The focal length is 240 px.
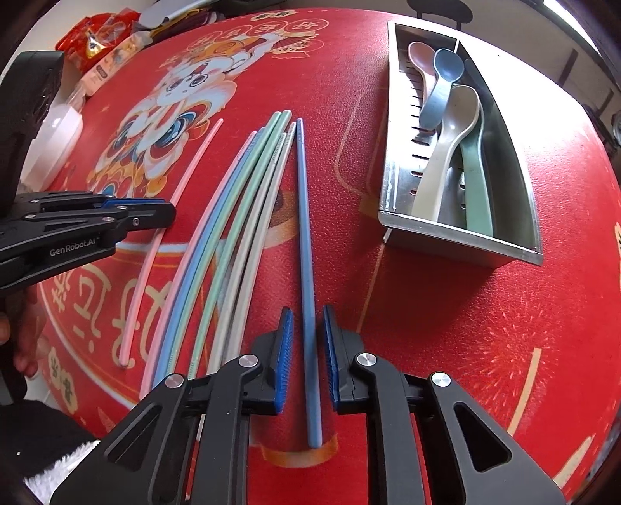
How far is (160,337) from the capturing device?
0.13m

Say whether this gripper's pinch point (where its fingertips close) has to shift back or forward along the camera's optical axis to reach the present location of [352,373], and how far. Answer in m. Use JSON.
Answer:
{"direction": "back", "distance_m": 0.055}

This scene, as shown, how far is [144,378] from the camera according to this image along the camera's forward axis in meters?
0.13

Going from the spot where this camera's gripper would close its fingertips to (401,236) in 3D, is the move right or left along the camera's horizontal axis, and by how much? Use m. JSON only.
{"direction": "right", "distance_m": 0.048}

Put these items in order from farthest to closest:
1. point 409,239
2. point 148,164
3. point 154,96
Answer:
point 154,96 > point 148,164 > point 409,239

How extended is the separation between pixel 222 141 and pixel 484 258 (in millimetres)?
211

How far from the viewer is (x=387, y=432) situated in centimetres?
4.7

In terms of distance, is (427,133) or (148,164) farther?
(148,164)

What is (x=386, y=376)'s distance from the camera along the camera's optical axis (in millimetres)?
69

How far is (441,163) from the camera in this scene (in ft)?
0.40

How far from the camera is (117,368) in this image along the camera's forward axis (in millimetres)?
135

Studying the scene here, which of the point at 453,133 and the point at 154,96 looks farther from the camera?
the point at 154,96

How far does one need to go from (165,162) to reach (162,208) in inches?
2.96

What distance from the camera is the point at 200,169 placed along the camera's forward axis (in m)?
0.17

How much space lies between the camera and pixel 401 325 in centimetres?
12.0

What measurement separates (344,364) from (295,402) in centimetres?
6.1

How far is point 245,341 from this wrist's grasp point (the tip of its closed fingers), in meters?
0.04

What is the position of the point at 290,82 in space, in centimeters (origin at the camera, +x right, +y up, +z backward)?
(-1.6, 17.6, -19.3)

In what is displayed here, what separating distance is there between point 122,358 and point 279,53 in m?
0.36

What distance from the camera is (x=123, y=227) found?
104mm

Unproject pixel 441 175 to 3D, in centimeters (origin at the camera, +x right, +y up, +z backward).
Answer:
(7.9, 4.8, -11.8)

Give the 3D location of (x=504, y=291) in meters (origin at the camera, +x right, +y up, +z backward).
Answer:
(0.127, -0.022, -0.113)

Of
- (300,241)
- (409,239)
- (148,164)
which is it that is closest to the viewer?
(409,239)

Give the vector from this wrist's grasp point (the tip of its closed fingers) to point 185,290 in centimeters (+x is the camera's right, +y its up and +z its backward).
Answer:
(-7.8, 1.6, -1.0)

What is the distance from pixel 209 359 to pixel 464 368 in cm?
15.0

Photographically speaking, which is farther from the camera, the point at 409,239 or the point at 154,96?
the point at 154,96

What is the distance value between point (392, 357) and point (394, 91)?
161mm
